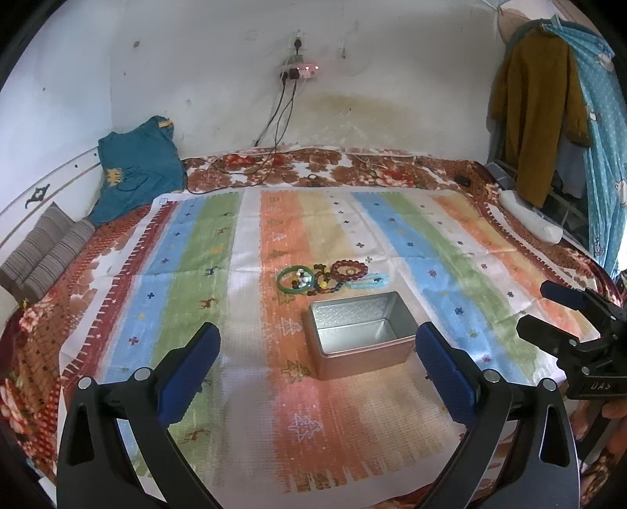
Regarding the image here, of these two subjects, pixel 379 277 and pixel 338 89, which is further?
pixel 338 89

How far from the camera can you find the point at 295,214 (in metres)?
0.671

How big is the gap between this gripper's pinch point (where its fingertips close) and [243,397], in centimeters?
22.0

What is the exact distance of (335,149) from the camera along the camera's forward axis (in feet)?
3.426

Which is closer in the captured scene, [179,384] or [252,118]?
[179,384]

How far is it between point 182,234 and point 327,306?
45.1 cm

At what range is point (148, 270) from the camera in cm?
44.4

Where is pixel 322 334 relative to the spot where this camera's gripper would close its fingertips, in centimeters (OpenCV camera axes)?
(0.8, 8.3, 23.0)

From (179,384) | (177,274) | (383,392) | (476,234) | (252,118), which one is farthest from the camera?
(252,118)

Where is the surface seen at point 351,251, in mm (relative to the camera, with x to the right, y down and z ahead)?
(77, -15, 545)

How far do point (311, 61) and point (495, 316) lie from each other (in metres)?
1.137

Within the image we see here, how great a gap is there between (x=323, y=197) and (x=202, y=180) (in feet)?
1.593

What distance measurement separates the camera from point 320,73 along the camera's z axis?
0.835m

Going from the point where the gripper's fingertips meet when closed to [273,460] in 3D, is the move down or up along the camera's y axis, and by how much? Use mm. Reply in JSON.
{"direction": "down", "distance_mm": 195}

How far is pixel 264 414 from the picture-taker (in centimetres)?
24.9

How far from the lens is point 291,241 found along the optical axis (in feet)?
1.861

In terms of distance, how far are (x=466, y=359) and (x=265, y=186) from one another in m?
0.843

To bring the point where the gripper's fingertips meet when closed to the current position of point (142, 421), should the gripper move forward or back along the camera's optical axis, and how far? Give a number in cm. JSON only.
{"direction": "back", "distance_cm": 8.6}

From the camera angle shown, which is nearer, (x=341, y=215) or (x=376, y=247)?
(x=376, y=247)

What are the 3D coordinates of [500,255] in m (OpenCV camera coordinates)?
(0.563, -0.008, 0.589)

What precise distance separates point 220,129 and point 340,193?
65.7 centimetres

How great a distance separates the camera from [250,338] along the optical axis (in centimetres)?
34.4

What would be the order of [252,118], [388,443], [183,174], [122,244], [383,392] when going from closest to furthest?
1. [388,443]
2. [383,392]
3. [122,244]
4. [183,174]
5. [252,118]

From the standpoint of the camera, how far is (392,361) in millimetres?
312

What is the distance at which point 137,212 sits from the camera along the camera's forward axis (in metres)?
0.653

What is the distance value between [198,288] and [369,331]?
32.1 centimetres

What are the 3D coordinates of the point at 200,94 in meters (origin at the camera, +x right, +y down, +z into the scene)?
(-0.533, -0.748, 0.812)
